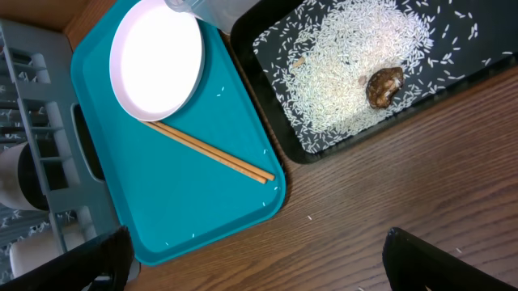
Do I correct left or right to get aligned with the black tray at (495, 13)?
Right

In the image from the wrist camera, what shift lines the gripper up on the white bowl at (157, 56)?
157 millimeters left and 27 millimeters up

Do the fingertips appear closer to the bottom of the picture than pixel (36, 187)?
Yes

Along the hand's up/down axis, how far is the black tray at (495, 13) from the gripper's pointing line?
81 millimeters up

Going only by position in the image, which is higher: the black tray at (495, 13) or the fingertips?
The black tray at (495, 13)

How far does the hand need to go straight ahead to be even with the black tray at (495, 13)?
191 millimeters

